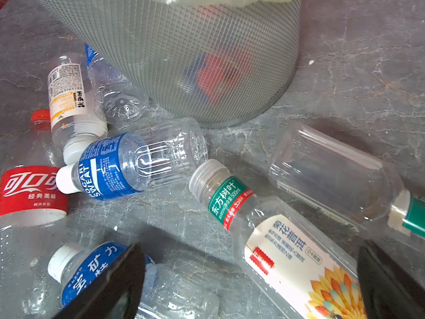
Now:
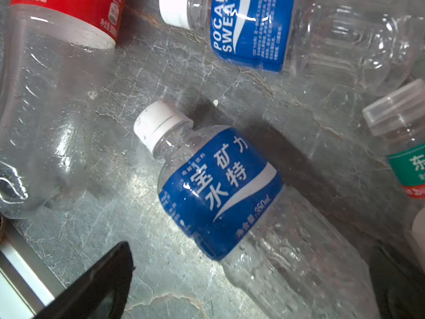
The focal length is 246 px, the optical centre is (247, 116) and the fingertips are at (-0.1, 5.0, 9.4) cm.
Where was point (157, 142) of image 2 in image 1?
[61, 273]
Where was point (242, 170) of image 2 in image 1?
[106, 266]
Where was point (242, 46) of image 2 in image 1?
[103, 189]
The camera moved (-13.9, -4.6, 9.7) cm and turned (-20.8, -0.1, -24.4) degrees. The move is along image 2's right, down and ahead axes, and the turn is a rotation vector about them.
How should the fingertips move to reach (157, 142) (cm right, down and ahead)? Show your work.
Match in image 1: (61, 273)
Lens distortion: small
Without the rotation = (61, 273) rotated by (20.8, 0.1, 24.4) degrees = (52, 92)
Parallax in x = 52 - 157 = -105 px
Pixels from centre = 52 - 247 = -195 px
Depth = (focal length × move right - pixels from centre × move ahead) / parallax = (246 × (-13.9) - (-195) × 9.7) / (-105) = (-3419.4 - (-1891.5)) / (-105) = -1527.9 / (-105) = 14.6 cm
Right of the camera ≈ -5.4 cm
Down from the camera ≈ 1.4 cm
From the fingertips = (right, down, depth) - fingertips = (-5.4, 1.4, 14.6) - (-0.1, 5.0, 9.4) = (-5.3, -3.6, 5.2) cm
Between the fingers? no
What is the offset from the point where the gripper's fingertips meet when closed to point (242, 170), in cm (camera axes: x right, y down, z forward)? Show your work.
Match in image 1: (106, 266)
Lens distortion: small
Without the rotation = (106, 266) rotated by (20.8, 0.1, 24.4) degrees = (93, 103)
Parallax in x = 93 - 242 = -149 px
Pixels from centre = 93 - 247 = -154 px
Depth = (focal length × move right - pixels from centre × move ahead) / parallax = (246 × (-13.9) - (-154) × 9.7) / (-149) = (-3419.4 - (-1493.8)) / (-149) = -1925.6 / (-149) = 12.9 cm
Right of the camera ≈ -0.3 cm
Down from the camera ≈ 2.7 cm
From the fingertips = (right, down, depth) - fingertips = (-0.3, 2.7, 12.9) - (-0.1, 5.0, 9.4) = (-0.2, -2.3, 3.5) cm
Between the fingers? no
